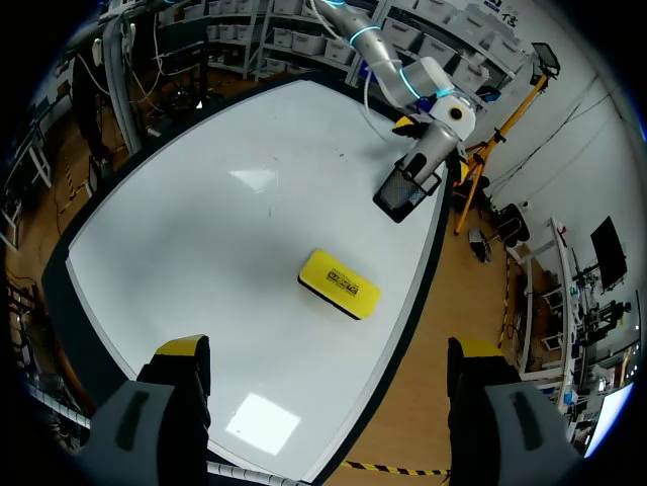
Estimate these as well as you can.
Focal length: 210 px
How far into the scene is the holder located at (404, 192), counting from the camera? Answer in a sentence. The distance between the lens and the holder located at (404, 192) is 340 millimetres.
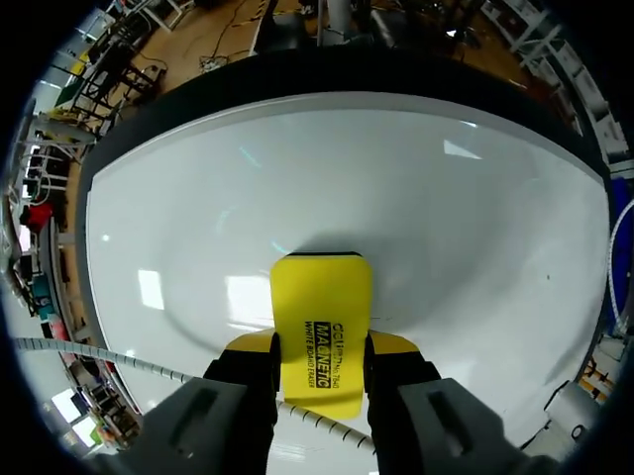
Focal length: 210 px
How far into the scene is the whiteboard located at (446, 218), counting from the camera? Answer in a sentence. The distance between the lens and the whiteboard located at (446, 218) is 114 millimetres.
